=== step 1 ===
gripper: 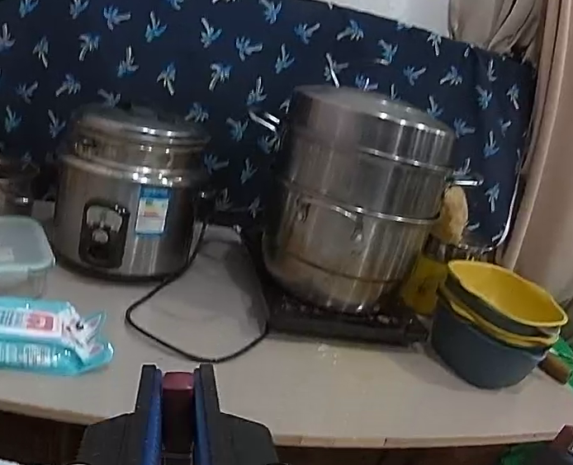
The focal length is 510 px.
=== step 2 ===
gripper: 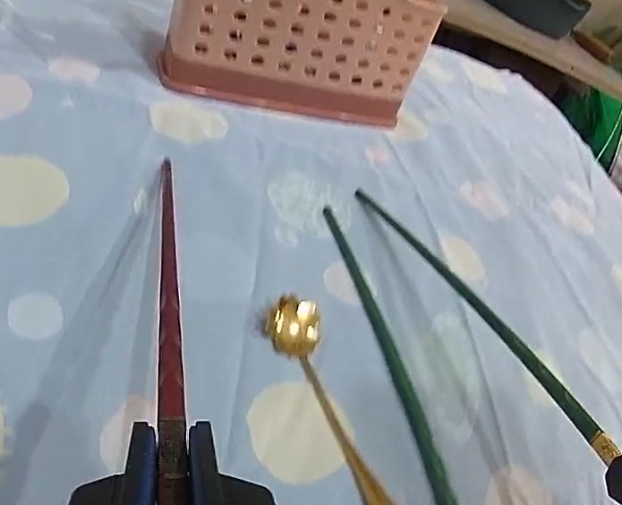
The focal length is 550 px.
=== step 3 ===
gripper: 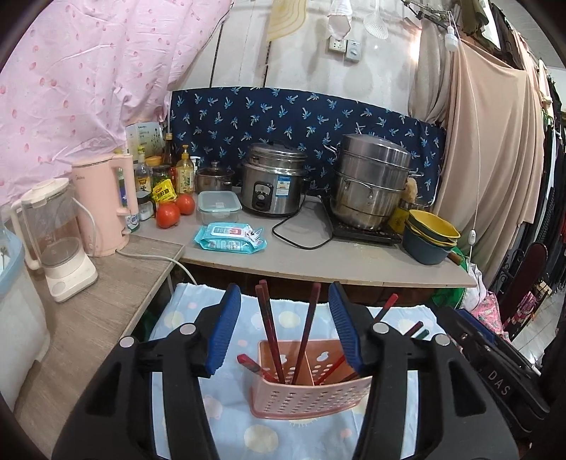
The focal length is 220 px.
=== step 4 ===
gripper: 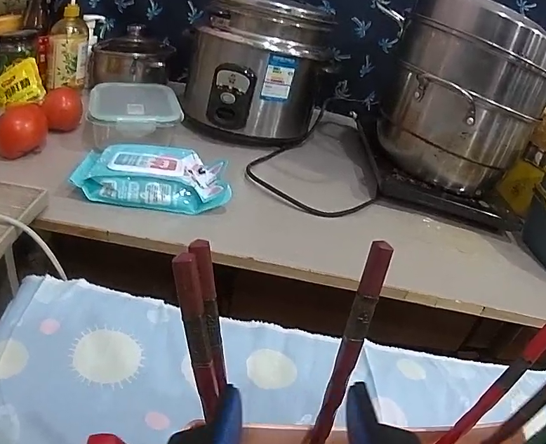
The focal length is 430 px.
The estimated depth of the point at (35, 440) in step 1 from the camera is 493 millimeters.
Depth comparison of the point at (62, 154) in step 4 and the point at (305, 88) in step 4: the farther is the point at (305, 88) in step 4.
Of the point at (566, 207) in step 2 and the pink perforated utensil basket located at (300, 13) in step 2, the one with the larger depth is the point at (566, 207) in step 2.
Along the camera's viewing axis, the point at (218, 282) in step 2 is 250 millimeters out.
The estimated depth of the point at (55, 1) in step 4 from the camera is 851 millimeters.
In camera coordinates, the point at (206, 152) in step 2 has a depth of 311 millimeters.
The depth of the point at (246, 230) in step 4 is 521 millimeters.
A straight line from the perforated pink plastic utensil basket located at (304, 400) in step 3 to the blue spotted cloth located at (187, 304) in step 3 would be 314 millimeters long.
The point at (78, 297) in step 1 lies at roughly 703 millimeters from the camera.
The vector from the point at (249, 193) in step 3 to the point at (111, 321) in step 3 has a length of 619 millimeters.
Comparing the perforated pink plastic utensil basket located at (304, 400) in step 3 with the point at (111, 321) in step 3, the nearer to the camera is the perforated pink plastic utensil basket located at (304, 400) in step 3.
